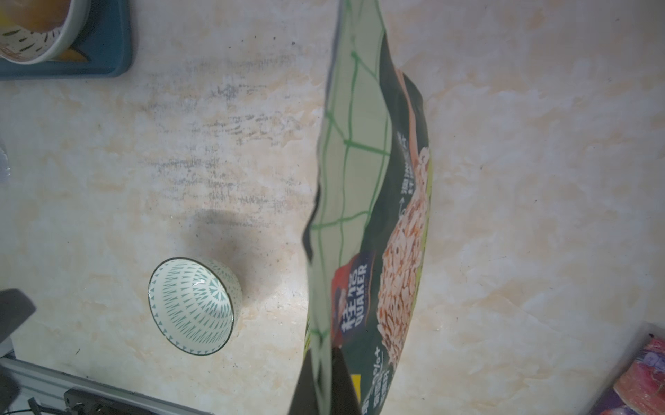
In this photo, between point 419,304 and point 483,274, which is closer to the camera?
point 483,274

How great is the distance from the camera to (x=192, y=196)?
1.053ft

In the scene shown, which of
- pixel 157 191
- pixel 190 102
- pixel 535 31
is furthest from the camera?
pixel 157 191

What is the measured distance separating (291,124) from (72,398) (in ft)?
1.931

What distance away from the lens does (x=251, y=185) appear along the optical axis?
0.295 meters

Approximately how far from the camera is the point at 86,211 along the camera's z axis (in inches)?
14.60

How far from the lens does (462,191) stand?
0.237 meters

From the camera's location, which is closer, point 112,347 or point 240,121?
point 240,121

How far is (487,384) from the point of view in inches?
10.44

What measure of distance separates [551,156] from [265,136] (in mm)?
291

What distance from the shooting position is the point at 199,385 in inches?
15.11

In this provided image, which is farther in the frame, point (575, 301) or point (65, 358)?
point (65, 358)

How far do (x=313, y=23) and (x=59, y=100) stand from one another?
390 millimetres

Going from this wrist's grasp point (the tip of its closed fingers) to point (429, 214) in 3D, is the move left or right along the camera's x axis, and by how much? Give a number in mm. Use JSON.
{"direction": "right", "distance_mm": 104}

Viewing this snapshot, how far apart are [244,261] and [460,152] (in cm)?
28.5

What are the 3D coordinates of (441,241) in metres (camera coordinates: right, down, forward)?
(0.120, 0.023, 0.250)

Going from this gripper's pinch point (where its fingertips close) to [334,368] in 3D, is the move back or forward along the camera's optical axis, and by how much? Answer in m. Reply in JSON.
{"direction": "back", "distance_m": 0.017}

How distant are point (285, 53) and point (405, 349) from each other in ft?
1.146

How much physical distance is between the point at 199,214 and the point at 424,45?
0.326 metres

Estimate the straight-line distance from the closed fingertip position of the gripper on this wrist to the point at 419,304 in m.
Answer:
0.205

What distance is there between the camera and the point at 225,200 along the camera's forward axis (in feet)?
1.013

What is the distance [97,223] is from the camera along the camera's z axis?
371 millimetres

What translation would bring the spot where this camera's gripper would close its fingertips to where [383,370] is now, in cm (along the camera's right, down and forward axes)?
(2.7, 2.1, 2.2)

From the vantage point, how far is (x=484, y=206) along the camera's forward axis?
0.234 m

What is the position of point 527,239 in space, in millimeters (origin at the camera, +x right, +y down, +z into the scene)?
(196, 19, 230)

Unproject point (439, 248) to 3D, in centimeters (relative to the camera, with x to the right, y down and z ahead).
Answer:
(11.9, 3.0, 25.2)

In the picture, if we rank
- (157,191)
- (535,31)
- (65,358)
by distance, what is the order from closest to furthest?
(535,31) < (157,191) < (65,358)
